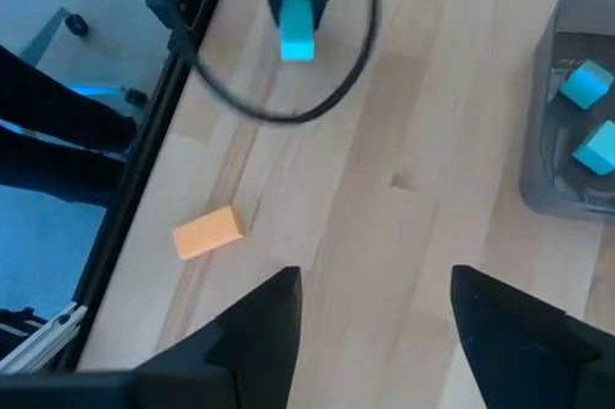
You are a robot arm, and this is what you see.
Operator: Which should a helper touch first if told to work through the objects from left to right in this photo, the orange block near (214, 229) or the small teal block near (609, 145)?
1. the small teal block
2. the orange block
Robot: 2.
Operator: Would shifting the small teal block near (609, 145) a little to the right in the picture bring it closer to the orange block near (214, 229) there?
1. no
2. yes
Robot: 1.
Operator: If you crop this photo from the bottom edge upward, is the small teal block near (609, 145) the last of the two to be cut away, compared with the orange block near (214, 229)?
1. no
2. yes
Robot: 2.
